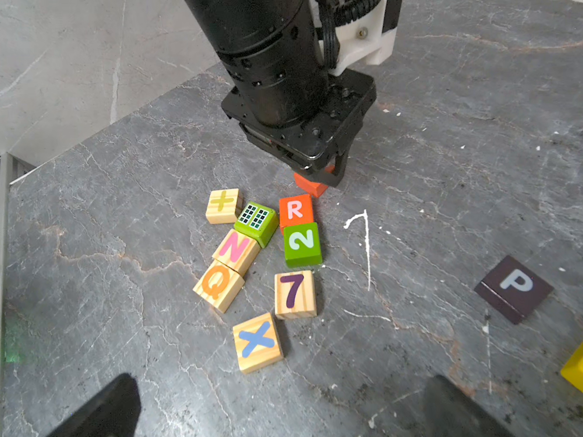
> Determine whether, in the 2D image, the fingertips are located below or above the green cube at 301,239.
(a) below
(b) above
(a) below
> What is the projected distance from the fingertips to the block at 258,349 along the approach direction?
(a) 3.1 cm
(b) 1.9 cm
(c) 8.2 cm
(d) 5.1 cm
(c) 8.2 cm
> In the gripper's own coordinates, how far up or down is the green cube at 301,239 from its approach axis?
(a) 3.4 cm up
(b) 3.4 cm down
(b) 3.4 cm down
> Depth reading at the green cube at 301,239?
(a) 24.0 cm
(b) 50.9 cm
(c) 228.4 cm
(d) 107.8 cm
(a) 24.0 cm
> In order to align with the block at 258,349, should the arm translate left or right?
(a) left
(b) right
(a) left
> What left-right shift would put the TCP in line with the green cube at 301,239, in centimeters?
1.2 cm to the right
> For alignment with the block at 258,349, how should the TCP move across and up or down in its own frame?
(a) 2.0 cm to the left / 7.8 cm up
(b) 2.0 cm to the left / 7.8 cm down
(b) 2.0 cm to the left / 7.8 cm down
